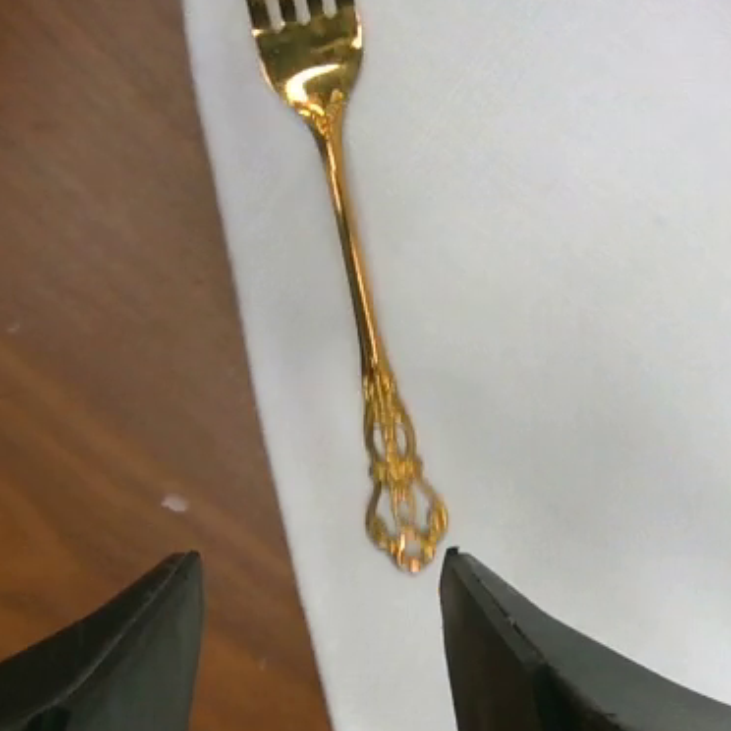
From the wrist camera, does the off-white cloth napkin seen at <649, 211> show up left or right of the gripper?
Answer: The answer is right.
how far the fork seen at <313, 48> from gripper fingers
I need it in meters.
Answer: roughly 0.134 m
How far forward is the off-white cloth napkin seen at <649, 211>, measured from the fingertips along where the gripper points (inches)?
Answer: About 4.1 in along the axis.
